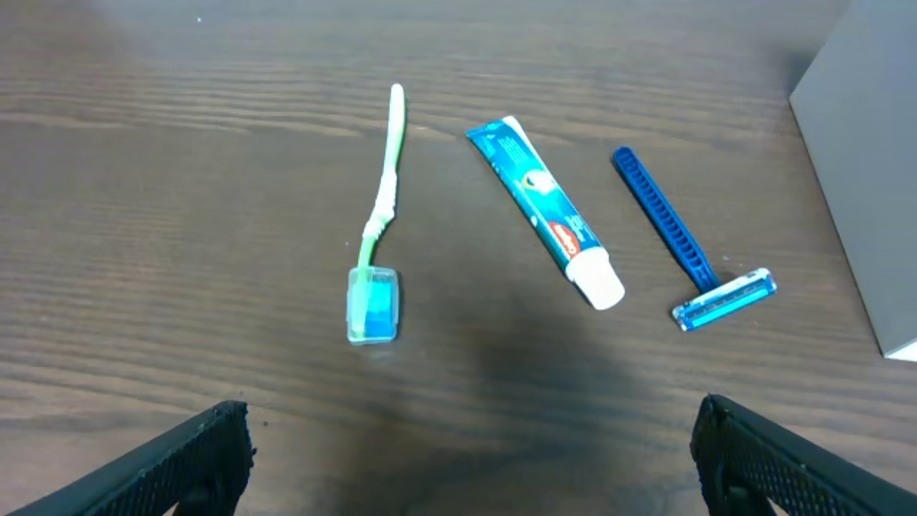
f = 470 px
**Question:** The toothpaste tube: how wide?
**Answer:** 23 mm

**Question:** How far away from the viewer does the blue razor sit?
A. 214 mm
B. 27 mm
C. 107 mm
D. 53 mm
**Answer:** A. 214 mm

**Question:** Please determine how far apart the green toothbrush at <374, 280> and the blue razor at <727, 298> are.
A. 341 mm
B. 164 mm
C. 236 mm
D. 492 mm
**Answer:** B. 164 mm

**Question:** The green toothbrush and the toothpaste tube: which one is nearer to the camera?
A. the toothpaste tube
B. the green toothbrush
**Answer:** B. the green toothbrush

